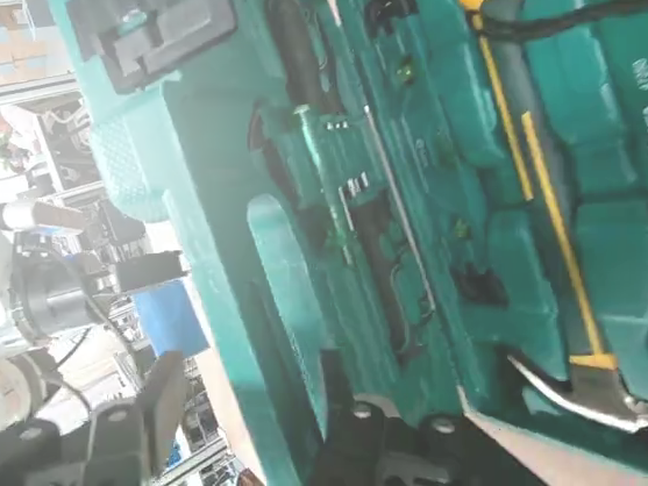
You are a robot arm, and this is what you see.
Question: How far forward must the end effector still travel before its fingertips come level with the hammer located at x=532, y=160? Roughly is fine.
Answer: About 4 in

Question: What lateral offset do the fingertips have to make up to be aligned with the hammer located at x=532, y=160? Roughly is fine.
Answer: Right 6 in

